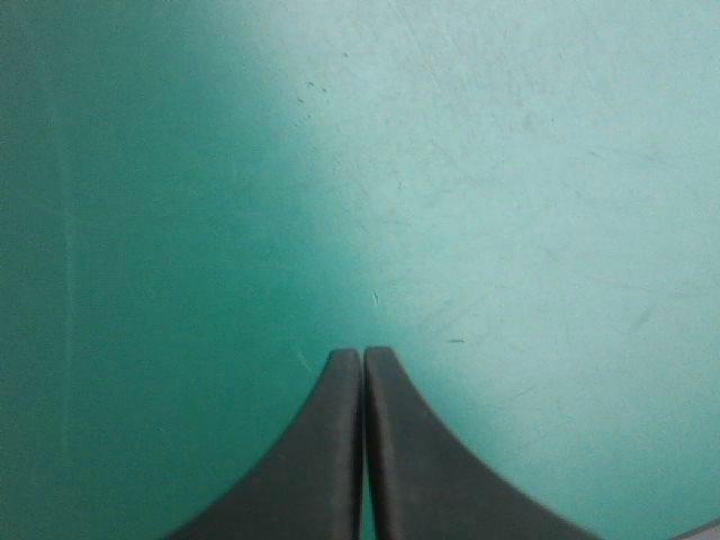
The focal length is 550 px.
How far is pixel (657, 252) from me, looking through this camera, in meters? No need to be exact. 0.29 meters.
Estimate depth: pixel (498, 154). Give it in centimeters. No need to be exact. 31 centimeters.
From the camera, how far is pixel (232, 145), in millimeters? 325 millimeters.
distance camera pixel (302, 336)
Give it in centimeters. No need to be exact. 30 centimeters.
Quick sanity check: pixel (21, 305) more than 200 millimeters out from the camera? Yes.
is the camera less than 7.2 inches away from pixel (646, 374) No.
